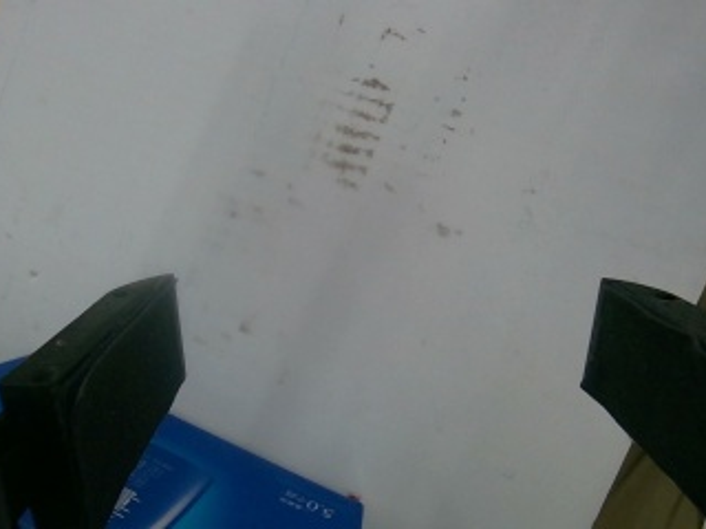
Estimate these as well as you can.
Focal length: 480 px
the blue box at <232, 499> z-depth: 10.2 in
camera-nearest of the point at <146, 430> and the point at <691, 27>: the point at <146, 430>
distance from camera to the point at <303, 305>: 12.4 in
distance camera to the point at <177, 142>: 12.5 in
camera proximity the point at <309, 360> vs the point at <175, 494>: the point at <175, 494>
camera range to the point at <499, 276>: 12.2 in
